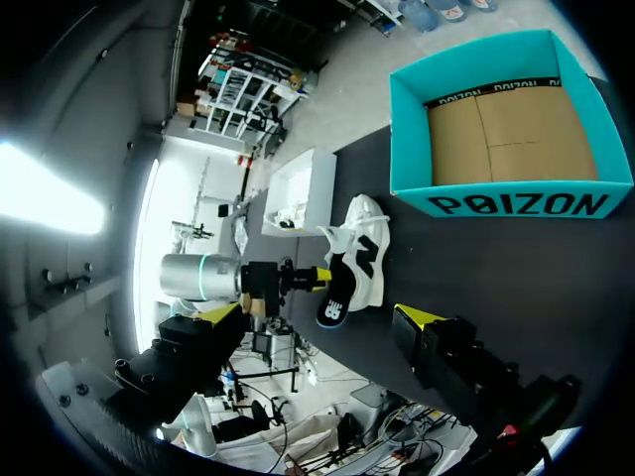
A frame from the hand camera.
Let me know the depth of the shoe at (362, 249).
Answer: About 17.9in.
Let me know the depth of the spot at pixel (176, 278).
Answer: About 13.7in.
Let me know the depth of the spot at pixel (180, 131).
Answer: About 152.2in.
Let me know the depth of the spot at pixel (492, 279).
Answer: About 10.7in.
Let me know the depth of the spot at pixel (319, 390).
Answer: About 65.8in.
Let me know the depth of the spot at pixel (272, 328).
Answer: About 83.0in.
